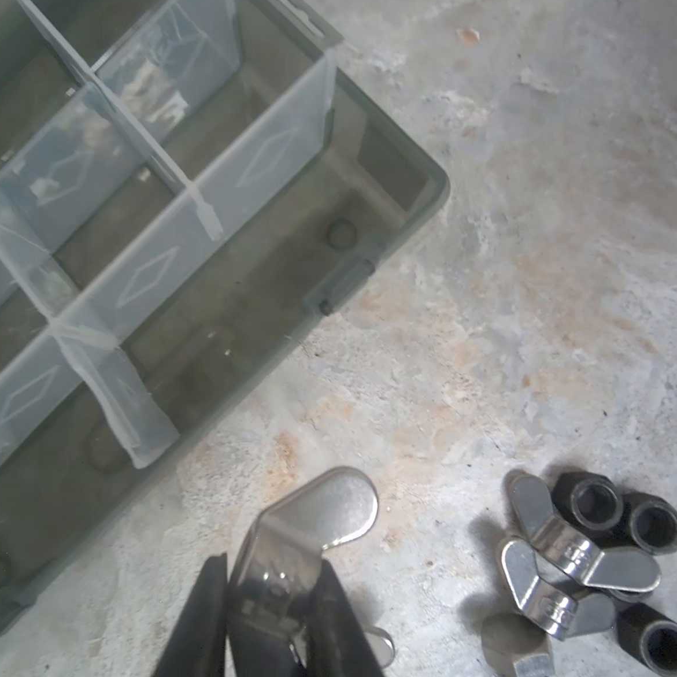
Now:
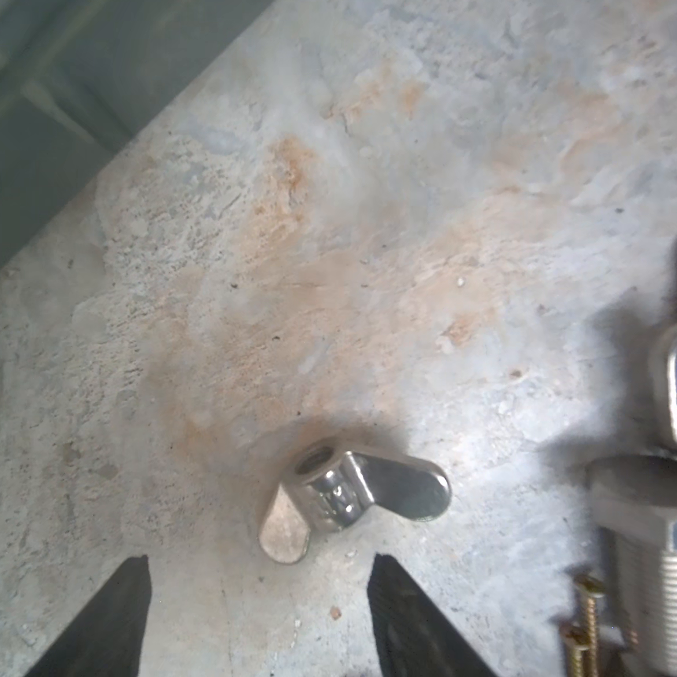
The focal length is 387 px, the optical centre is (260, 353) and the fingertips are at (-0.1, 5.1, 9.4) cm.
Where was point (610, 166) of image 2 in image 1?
[459, 442]
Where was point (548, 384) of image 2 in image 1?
[450, 569]
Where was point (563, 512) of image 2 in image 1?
[476, 655]
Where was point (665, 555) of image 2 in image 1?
out of view
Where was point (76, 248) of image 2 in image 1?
[165, 497]
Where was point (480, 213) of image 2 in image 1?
[393, 469]
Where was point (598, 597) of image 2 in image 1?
out of view
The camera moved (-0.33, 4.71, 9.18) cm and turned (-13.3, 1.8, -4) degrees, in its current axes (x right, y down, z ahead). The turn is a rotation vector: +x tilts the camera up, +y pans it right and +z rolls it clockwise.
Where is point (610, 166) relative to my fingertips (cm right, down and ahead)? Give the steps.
Same point in image 1: (459, 442)
Lens distortion: small, but non-square pixels can throw off triangulation
Depth: about 10.0 cm
Right of the camera: about 9.1 cm
Down from the camera: about -4.5 cm
Offset = (right, down, depth) - fingertips = (9.1, -4.5, 10.0) - (-0.1, 5.1, 9.4) = (9.2, -9.6, 0.6) cm
Between the fingers? no
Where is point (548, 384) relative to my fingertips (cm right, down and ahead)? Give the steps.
Same point in image 1: (450, 569)
Lens distortion: small
With the camera's turn undone = (450, 569) rotated by (13.3, -1.8, 4) degrees = (407, 472)
Shift in x = 407 - 548 = -141 px
Pixels from centre = 407 - 260 = 147 px
Depth = (focal length * move right - pixels from centre * move ahead) / shift = (387 * (-0.33) - 147 * 9.18) / (-141) = (-127.71 - 1349.46) / (-141) = -1477.17 / (-141) = 10.5 cm
Right of the camera = (x - centre x) * depth / focal length = (548 - 260) * 10.5 / 387 = 7.8 cm
Down from the camera = (y - centre y) * depth / focal length = (384 - 353) * 10.5 / 387 = 0.8 cm
Offset = (right, down, depth) - fingertips = (7.8, 0.8, 10.5) - (-0.1, 5.1, 9.4) = (7.9, -4.3, 1.1) cm
Between the fingers? no
